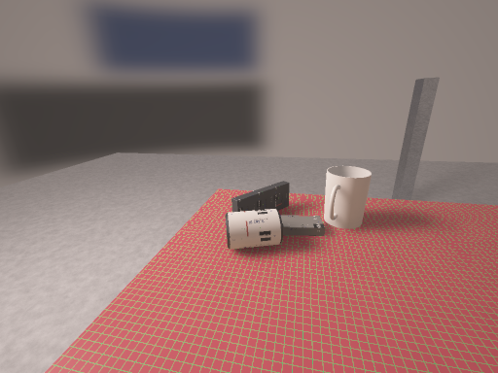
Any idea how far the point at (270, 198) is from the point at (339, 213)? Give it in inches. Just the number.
6.7
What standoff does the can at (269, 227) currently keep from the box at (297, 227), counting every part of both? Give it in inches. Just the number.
0.5
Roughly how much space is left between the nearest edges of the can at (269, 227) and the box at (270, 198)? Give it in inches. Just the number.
1.3
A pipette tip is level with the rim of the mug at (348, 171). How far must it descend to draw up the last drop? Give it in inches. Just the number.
4.8
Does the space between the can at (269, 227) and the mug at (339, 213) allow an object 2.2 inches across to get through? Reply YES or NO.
YES.
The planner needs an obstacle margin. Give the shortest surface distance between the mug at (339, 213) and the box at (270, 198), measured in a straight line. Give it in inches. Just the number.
4.0
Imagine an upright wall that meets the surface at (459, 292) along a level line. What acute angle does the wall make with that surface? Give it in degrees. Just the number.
90
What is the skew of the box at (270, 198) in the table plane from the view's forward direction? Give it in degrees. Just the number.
50
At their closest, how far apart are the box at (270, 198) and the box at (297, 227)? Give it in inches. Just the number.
1.9
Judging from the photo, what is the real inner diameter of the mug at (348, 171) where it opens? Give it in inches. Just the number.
3.6
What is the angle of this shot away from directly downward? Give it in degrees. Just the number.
69
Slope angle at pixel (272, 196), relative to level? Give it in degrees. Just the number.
90
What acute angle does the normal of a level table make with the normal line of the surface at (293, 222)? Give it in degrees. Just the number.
2
